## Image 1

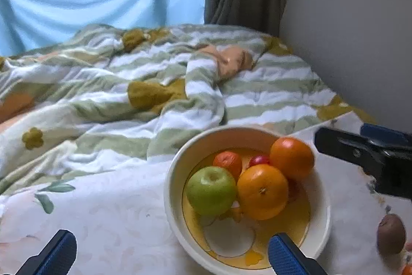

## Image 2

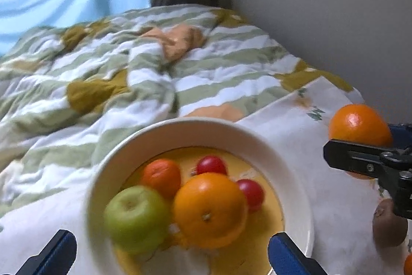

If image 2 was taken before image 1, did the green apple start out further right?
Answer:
no
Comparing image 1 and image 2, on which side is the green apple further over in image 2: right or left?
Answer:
left
